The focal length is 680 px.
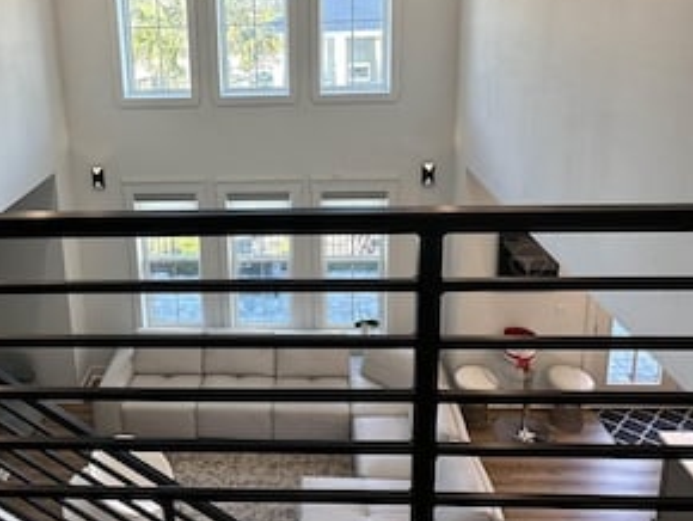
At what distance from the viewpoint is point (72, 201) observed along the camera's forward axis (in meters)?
7.29

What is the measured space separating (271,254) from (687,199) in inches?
221

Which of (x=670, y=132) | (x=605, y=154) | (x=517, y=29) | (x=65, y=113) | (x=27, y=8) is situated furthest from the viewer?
(x=65, y=113)

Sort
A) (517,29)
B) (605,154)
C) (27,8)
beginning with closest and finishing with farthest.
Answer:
1. (605,154)
2. (517,29)
3. (27,8)

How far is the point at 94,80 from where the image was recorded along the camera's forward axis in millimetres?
6898

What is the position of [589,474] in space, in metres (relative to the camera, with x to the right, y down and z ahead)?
(2.14, 1.84, 7.00)

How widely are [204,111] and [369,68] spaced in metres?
1.86

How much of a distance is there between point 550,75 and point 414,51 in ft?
9.54

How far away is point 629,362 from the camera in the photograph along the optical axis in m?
8.30

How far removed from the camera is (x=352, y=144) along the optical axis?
291 inches

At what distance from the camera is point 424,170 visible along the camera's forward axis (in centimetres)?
746

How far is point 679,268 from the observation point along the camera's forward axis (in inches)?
118

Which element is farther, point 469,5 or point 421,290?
point 469,5

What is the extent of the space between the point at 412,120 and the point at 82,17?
3.72 metres

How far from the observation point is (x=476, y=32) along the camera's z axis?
613cm

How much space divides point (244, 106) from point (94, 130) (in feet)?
5.65

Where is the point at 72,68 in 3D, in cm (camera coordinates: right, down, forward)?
(-298, -209, 680)

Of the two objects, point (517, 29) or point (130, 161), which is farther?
point (130, 161)

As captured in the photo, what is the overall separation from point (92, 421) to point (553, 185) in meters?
5.16

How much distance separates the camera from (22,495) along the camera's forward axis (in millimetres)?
1402

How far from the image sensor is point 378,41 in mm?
7048

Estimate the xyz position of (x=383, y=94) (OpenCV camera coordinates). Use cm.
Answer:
(38, -182, 718)

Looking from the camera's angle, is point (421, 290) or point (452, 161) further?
point (452, 161)
